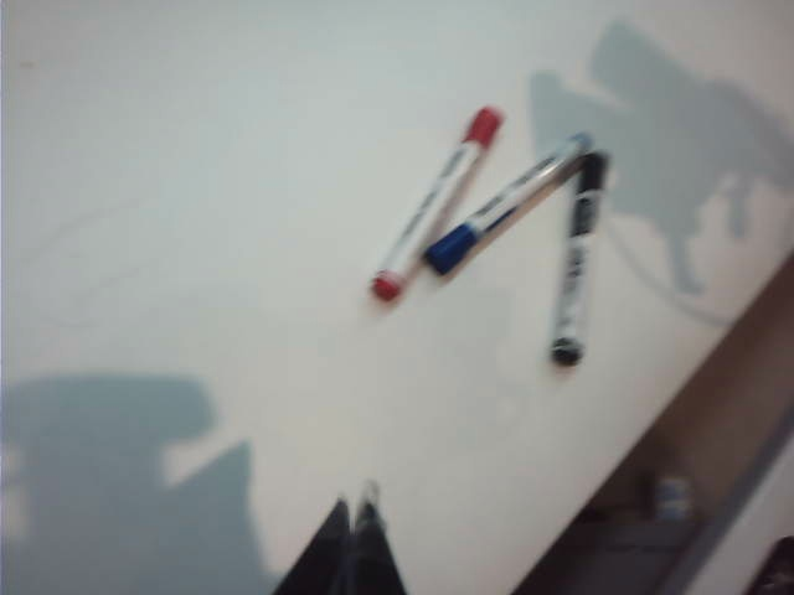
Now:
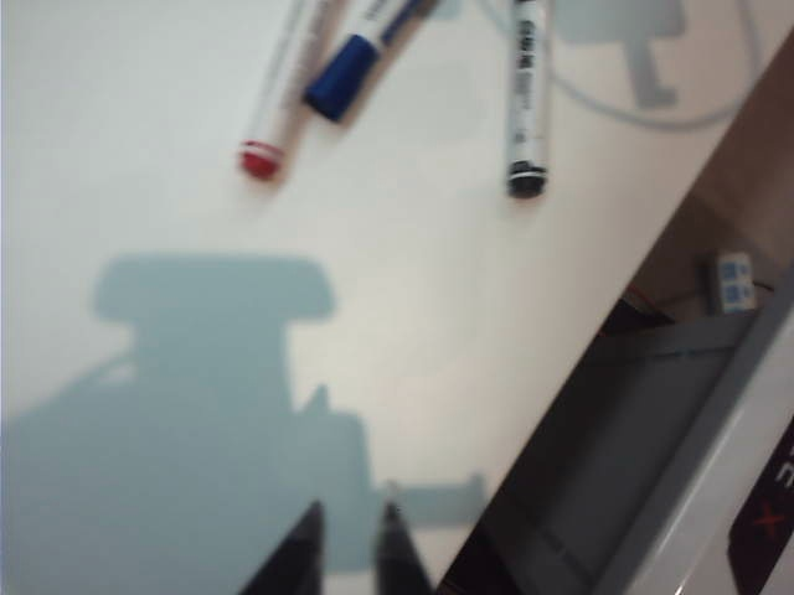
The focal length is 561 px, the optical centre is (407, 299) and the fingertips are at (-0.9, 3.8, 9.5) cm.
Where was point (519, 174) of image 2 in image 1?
[560, 346]
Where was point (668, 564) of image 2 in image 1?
out of view
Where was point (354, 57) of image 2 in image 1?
[461, 237]
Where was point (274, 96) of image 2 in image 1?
[406, 246]
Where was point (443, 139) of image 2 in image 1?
[509, 309]
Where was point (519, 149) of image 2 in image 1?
[563, 329]
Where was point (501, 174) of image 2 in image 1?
[546, 344]
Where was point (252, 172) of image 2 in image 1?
[378, 294]
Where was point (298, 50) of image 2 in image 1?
[430, 221]
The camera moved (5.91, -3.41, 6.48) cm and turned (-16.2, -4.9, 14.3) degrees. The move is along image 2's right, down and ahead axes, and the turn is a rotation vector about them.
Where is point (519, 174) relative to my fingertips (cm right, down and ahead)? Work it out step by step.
Match in image 1: (560, 346)
Lens distortion: small
Corrected for the turn = (560, 346) rotated by (16.2, 4.9, -14.3) degrees = (604, 138)
Disparity in x = 604 - 519 = 85 px
Pixels from centre = 604 - 407 = 197 px
Depth = (focal length * move right - pixels from centre * move ahead) / disparity = (561 * 5.91 - 197 * 6.48) / 85 = (3315.51 - 1276.56) / 85 = 2038.95 / 85 = 24.0 cm
Right of the camera = (x - centre x) * depth / focal length = (519 - 407) * 24.0 / 561 = 4.8 cm
Down from the camera = (y - centre y) * depth / focal length = (174 - 299) * 24.0 / 561 = -5.3 cm
Offset = (right, down, depth) - fingertips = (4.8, -5.3, 24.0) - (-0.9, 3.8, 9.5) = (5.7, -9.1, 14.5) cm
Between the fingers? no
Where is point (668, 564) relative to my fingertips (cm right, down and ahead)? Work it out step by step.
Match in image 1: out of view, so can't triangulate
Depth by eye ≈ 24.3 cm
Right of the camera = (x - centre x) * depth / focal length = (668 - 407) * 24.3 / 561 = 11.3 cm
Down from the camera = (y - centre y) * depth / focal length = (564 - 299) * 24.3 / 561 = 11.5 cm
Offset = (right, down, depth) - fingertips = (11.3, 11.5, 24.3) - (-0.9, 3.8, 9.5) = (12.2, 7.7, 14.8) cm
Between the fingers? no
